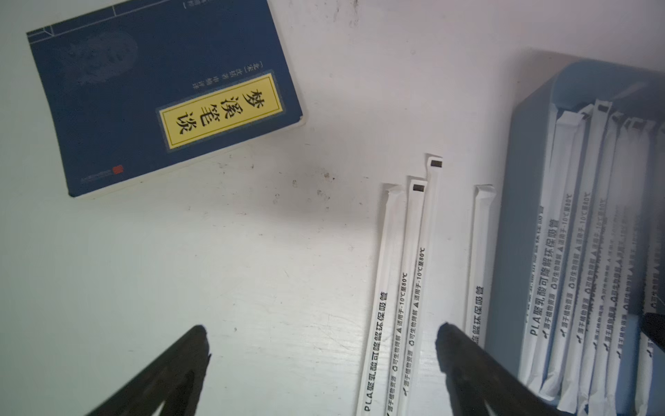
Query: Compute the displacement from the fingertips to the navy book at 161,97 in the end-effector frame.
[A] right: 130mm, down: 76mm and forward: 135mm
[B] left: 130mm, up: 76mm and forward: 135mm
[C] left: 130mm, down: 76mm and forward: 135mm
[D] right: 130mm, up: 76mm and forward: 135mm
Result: B
